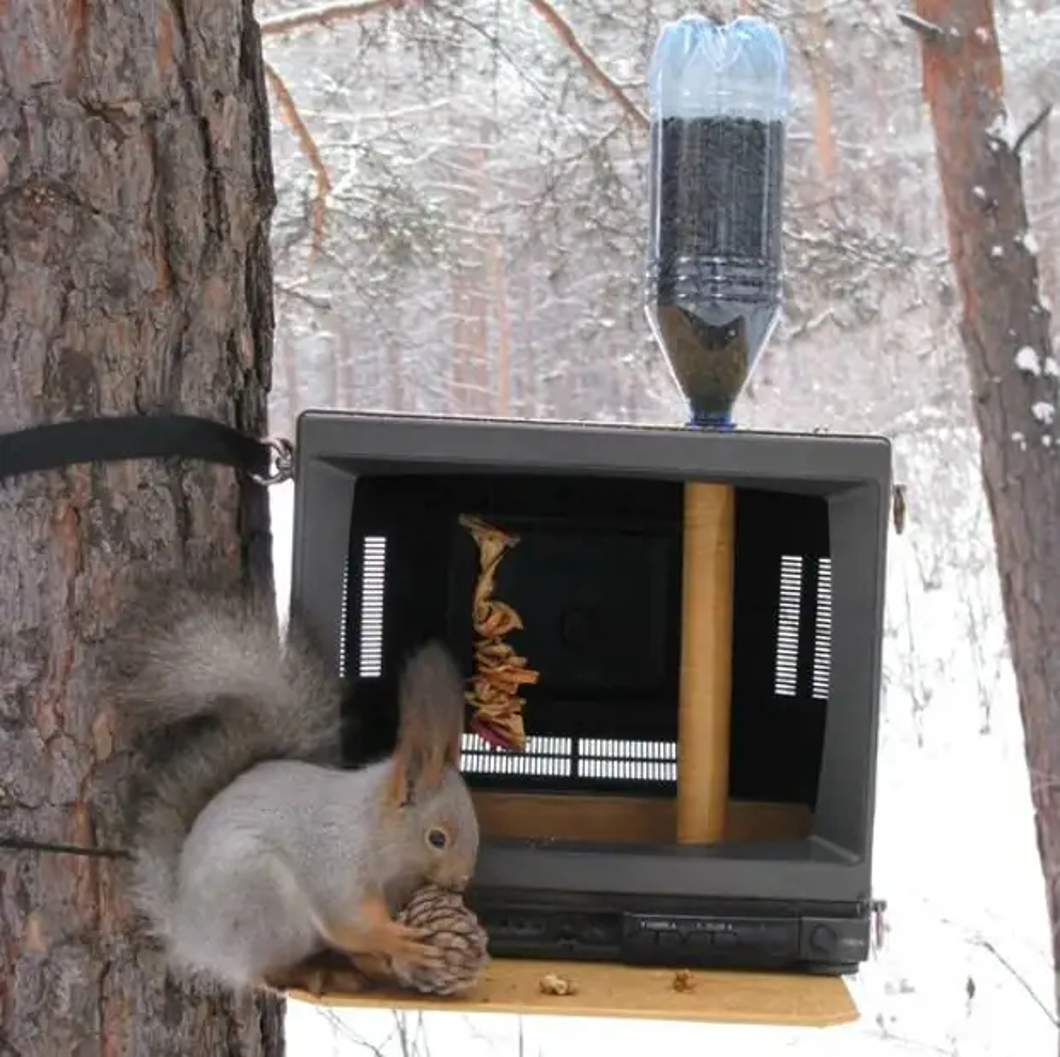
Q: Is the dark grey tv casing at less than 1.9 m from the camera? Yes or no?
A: Yes
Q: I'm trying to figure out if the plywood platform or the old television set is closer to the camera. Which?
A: plywood platform
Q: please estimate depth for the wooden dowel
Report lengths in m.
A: 1.51
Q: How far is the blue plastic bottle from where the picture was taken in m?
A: 1.59
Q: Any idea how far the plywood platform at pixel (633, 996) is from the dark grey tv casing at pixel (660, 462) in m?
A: 0.30
